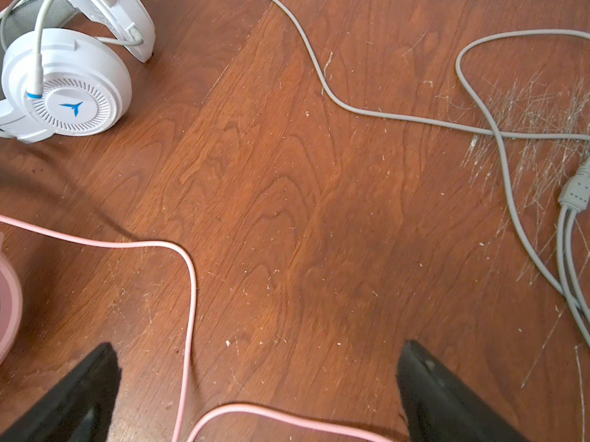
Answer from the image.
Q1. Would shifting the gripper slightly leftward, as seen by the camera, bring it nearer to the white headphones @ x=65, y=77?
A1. Yes.

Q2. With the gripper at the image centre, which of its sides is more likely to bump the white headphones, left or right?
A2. Left.

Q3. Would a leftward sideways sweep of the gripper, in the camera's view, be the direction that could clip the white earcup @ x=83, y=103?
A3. Yes.

